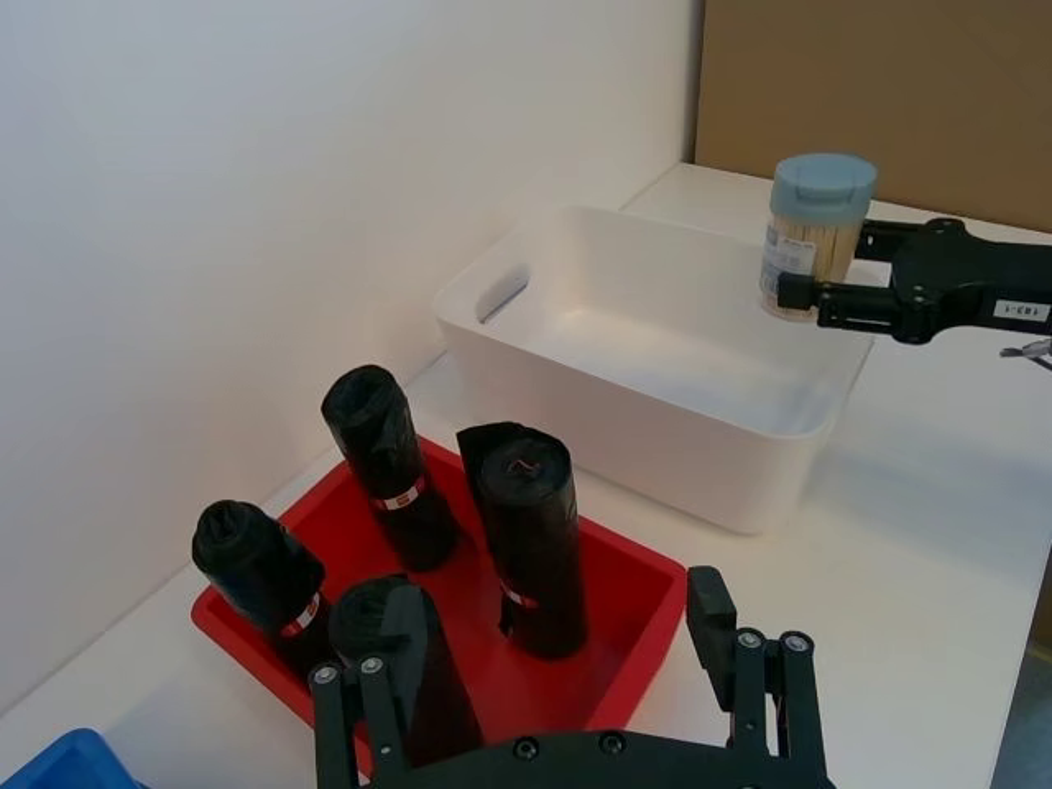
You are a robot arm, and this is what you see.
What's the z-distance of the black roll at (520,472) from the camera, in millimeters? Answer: 306 mm
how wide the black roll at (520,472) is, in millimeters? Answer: 45 mm
